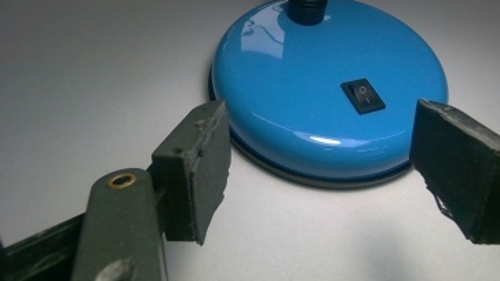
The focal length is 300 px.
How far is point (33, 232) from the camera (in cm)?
12.3
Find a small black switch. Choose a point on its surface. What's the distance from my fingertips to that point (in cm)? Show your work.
Where the fingertips would meet: at (317, 121), depth ≈ 11.2 cm
Small black switch: at (367, 101), depth ≈ 14.9 cm
Ahead = object depth − fingertip depth = 14.9 − 11.2 = 3.7 cm
Right of the fingertips ≈ 2.8 cm
Down from the fingertips ≈ -0.9 cm
Straight-line distance = √(ahead² + right² + down²) = √(3.7² + 2.8² + (-0.9)²) = 4.7 cm
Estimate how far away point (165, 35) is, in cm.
20.9
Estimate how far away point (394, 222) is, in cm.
13.8
